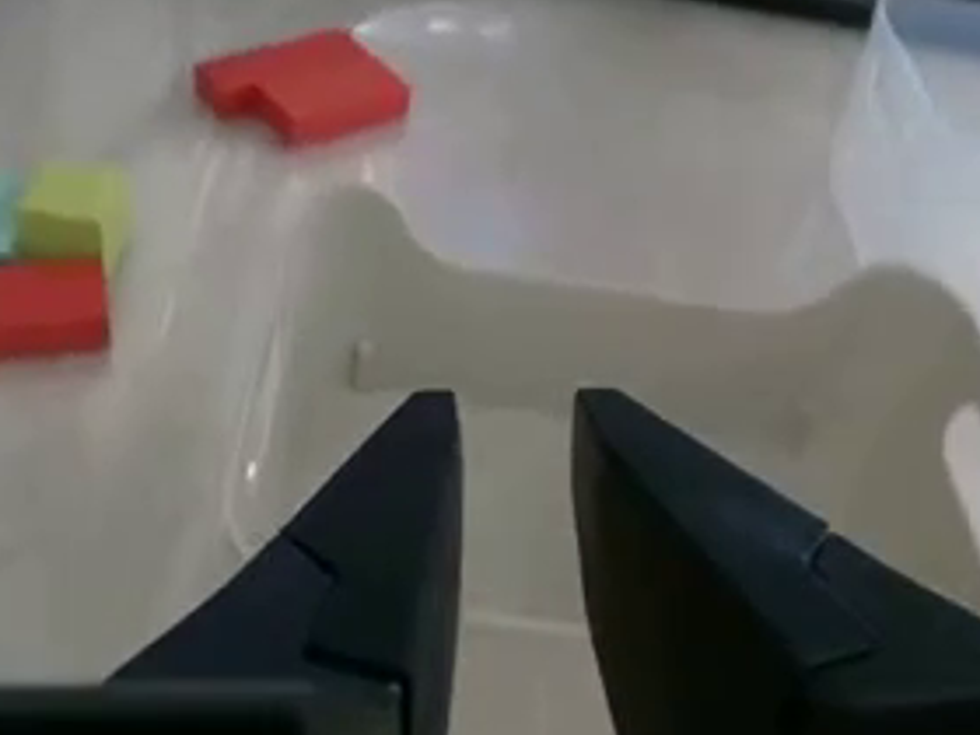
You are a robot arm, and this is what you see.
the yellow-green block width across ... 3.7cm
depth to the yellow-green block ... 37.9cm
